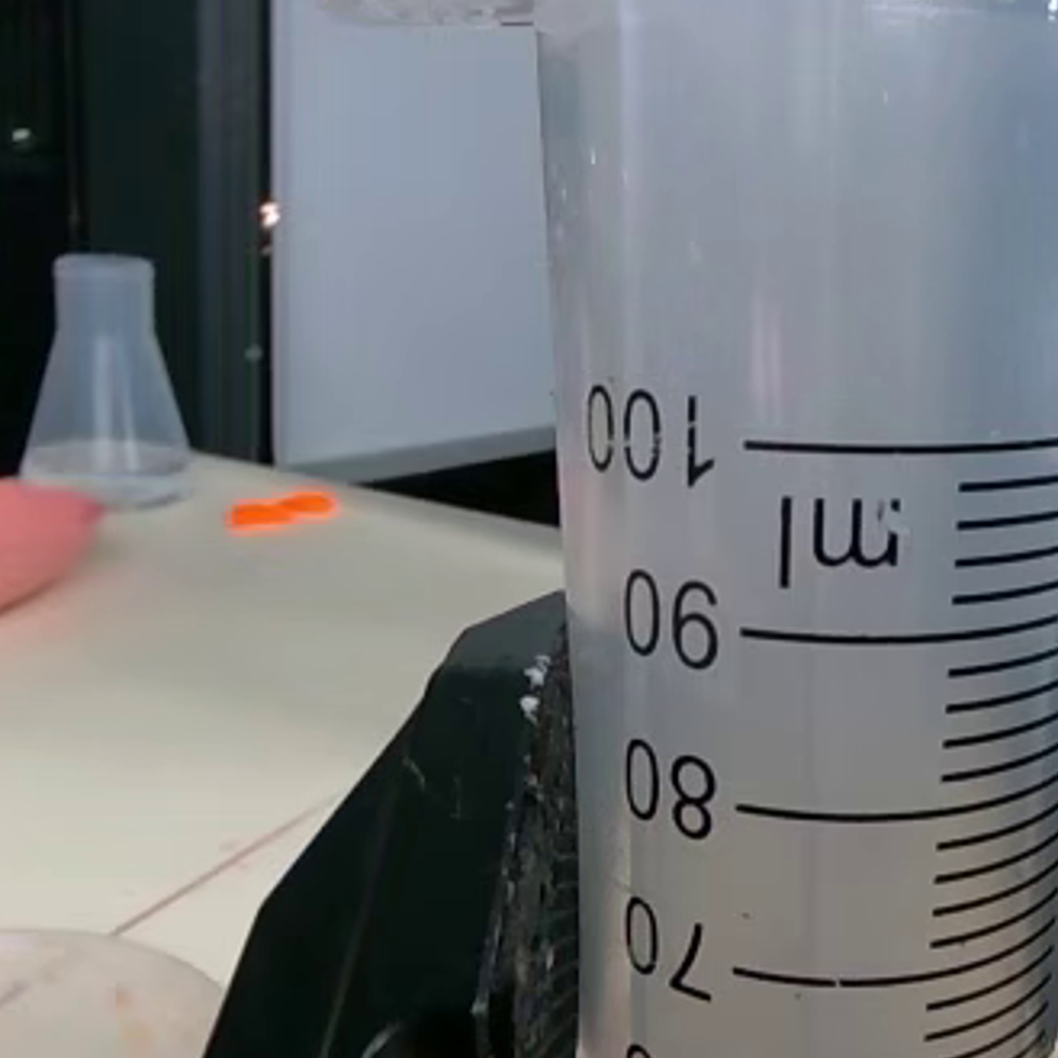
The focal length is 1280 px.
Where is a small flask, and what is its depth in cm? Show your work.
Pixel: (107, 442)
Edge pixels: (104, 255), (104, 503)
Span in the image = 503 - 255 = 248 px
True span ~ 13.9 cm
Distance from the camera = focal length * true span / span in the image = 1280 * 13.9 / 248 = 71.7 cm
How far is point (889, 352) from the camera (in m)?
0.067
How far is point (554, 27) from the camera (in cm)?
7.4
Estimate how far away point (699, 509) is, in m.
0.070
